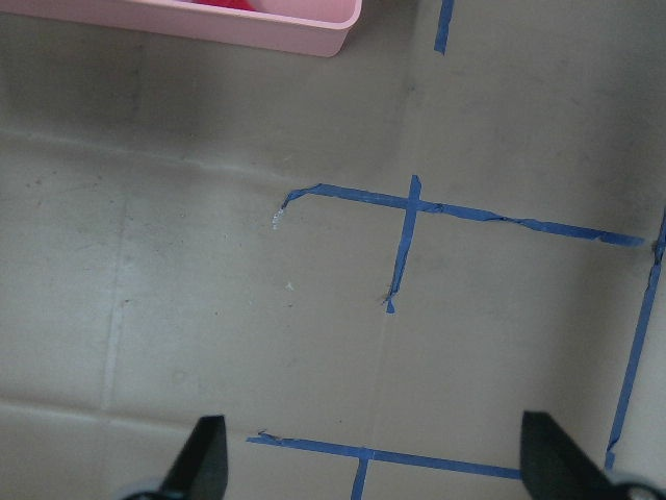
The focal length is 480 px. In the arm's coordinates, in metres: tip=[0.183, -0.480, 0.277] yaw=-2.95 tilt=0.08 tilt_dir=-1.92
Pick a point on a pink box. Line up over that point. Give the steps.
Pink box: pixel (302, 26)
Going straight down, the gripper lands at: (336, 299)
Error right in the picture ≈ -0.023 m
Error up in the picture ≈ 0.203 m
Picture right, in the arm's axes = (cos(yaw), sin(yaw)) = (cos(-2.95), sin(-2.95)) = (-0.982, -0.190)
Picture up, in the arm's axes = (-sin(yaw), cos(yaw)) = (0.190, -0.982)
Move = error right × picture right + error up × picture up = -0.023 × (-0.982, -0.190) + 0.203 × (0.190, -0.982) = (0.061, -0.195) m
New position = tip + move = (0.183, -0.480) + (0.061, -0.195) = (0.244, -0.675) m
Length of the move = √(0.061² + (-0.195)²) = 0.204 m
Lined up before moving (within 0.02 m)? 0.204 ≥ 0.02, so no
